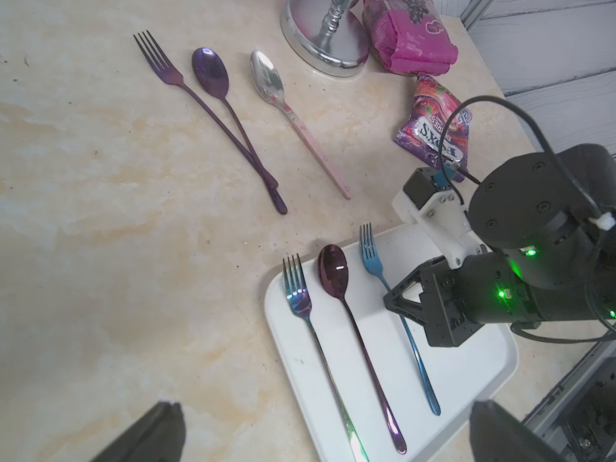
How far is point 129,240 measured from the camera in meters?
0.264

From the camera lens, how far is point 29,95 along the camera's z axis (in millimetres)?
272

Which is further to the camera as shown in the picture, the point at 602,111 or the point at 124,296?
the point at 602,111

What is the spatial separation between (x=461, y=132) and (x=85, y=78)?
0.518m

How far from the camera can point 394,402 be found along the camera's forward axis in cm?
31.2

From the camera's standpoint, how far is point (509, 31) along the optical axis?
27.75 inches

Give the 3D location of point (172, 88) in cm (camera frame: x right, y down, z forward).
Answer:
(-14.7, -14.5, 33.4)

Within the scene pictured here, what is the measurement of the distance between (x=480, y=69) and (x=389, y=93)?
32.7 centimetres

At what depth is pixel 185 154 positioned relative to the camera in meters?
0.313

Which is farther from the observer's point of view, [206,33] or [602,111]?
[602,111]

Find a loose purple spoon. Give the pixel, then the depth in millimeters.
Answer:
(215,75), 348 millimeters

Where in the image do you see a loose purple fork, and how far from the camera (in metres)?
(201,104), 0.338 metres

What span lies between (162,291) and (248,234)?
0.093 meters

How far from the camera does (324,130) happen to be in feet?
1.346

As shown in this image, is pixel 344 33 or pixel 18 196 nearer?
pixel 18 196

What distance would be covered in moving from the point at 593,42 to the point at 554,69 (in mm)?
71

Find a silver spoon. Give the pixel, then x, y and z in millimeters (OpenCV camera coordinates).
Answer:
(269, 79), at (-46, -175, 376)

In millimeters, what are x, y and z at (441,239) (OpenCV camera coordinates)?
(120, 7, 272)

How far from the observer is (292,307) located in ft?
0.978

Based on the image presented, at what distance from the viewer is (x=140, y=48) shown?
13.20 inches
